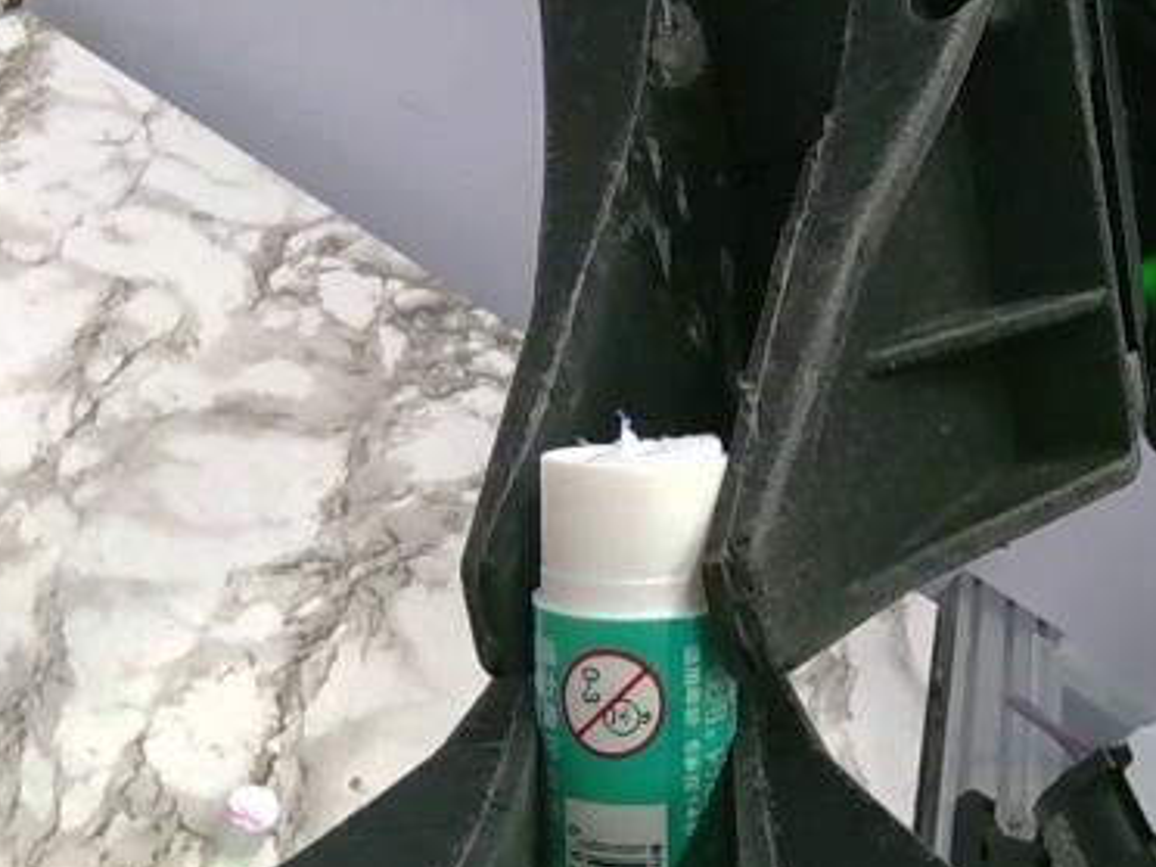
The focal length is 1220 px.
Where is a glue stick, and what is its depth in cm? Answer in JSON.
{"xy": [638, 697], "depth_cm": 10.7}
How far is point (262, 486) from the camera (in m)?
0.599
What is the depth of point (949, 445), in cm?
14.2
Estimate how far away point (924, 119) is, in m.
0.129
